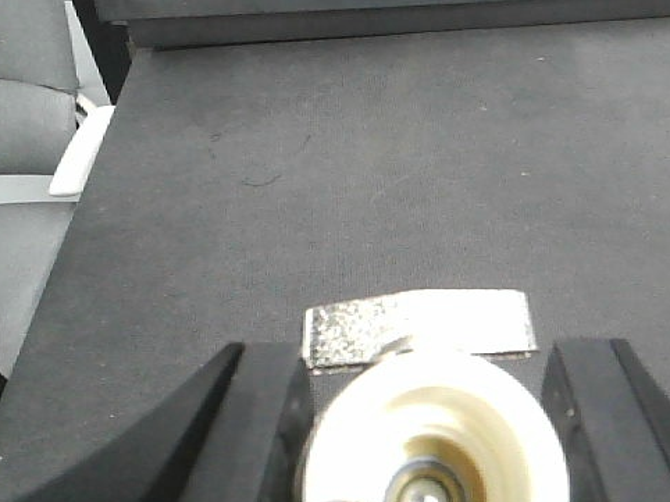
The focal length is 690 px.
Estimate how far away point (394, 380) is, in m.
0.10
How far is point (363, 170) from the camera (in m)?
0.69
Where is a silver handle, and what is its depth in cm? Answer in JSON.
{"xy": [416, 323], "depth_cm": 13.9}
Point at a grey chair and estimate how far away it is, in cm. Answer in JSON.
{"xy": [21, 54], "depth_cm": 105.7}
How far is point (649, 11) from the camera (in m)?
0.92
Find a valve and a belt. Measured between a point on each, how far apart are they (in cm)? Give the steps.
Valve: pixel (431, 444), depth ≈ 10.3 cm
Belt: pixel (473, 323), depth ≈ 14.3 cm
Difference in the image plane ≈ 1.4 cm
Depth difference = 14.3 − 10.3 = 4.0 cm
Straight-line distance = √(difference in the image plane² + depth difference²) = √(1.4² + 4.0²) = 4.2 cm
